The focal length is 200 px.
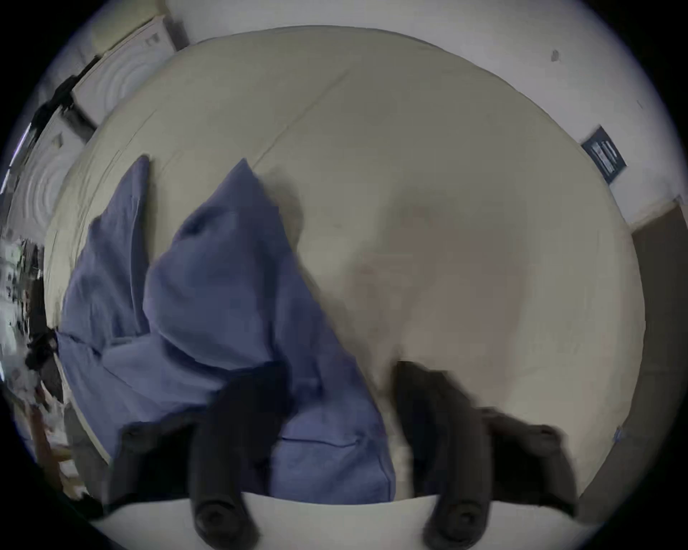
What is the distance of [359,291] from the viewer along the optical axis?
0.124 meters

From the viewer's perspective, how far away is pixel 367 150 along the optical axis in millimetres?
147

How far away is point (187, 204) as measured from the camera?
0.134 metres

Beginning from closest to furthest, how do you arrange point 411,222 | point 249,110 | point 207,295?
1. point 207,295
2. point 411,222
3. point 249,110

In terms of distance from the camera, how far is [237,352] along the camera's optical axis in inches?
4.24

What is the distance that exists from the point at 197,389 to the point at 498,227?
25.7 centimetres

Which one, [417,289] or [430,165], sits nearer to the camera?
[417,289]

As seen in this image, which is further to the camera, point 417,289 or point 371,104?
point 371,104

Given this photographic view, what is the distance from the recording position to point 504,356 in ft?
0.380

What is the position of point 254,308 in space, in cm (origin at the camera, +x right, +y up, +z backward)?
(-5.4, -2.0, -11.3)

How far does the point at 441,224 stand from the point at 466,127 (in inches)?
5.96

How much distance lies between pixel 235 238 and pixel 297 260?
43 mm

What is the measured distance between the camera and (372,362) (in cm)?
11.6

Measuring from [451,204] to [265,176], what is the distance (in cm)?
14.6

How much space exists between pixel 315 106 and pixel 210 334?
0.224m

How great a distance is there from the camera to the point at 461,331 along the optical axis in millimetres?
120

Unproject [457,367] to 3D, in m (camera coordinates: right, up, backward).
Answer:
(0.077, -0.063, -0.115)

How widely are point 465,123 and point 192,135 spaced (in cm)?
31.4

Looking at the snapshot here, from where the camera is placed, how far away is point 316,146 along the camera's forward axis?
14.6 cm

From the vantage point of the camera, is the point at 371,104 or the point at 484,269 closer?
the point at 484,269

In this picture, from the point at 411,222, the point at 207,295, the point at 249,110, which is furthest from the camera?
the point at 249,110

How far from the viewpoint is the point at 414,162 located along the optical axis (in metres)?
0.146

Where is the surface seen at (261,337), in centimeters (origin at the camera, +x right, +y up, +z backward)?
(-4.9, -3.7, -11.1)
